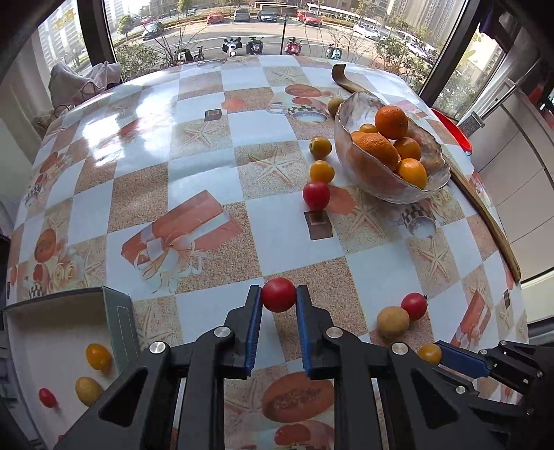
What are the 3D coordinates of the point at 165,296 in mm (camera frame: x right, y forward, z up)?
(-83, 136, -44)

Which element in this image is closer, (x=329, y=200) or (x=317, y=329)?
(x=317, y=329)

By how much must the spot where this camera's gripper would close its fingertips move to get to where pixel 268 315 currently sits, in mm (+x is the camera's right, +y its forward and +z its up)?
(-7, 9, -20)

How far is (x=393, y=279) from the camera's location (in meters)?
0.158

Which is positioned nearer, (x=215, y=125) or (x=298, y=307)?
(x=298, y=307)

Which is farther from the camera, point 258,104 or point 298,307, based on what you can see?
point 258,104

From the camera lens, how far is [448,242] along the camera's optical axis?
0.180 m

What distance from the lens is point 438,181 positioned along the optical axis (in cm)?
16.0

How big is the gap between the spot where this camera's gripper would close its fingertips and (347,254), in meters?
0.067

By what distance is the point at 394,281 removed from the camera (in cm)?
15.8

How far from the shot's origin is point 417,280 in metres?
0.160

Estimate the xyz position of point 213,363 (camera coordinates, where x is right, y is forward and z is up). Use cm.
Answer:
(-2.2, 6.1, -4.3)

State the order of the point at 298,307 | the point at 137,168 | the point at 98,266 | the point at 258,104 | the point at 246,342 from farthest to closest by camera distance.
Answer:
1. the point at 258,104
2. the point at 137,168
3. the point at 98,266
4. the point at 298,307
5. the point at 246,342

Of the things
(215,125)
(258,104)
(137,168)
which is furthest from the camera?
(258,104)

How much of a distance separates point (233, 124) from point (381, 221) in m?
0.183

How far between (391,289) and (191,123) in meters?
0.264

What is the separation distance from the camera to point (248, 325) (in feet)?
0.274

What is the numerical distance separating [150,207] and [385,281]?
0.209 m

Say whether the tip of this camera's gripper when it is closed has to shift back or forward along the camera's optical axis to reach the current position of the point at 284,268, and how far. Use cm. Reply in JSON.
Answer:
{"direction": "forward", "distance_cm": 2.3}

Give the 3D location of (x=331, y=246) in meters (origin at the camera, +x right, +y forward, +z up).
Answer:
(0.041, 0.164, -0.008)

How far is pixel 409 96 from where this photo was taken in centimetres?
29.9

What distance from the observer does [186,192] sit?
0.557 ft

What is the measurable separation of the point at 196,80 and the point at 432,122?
1.323ft

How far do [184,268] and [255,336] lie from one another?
0.089 meters

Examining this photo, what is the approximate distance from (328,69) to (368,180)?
0.283 metres

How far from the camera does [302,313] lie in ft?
0.304

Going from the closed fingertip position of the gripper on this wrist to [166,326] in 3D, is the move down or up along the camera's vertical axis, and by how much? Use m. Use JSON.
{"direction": "down", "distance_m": 0.030}
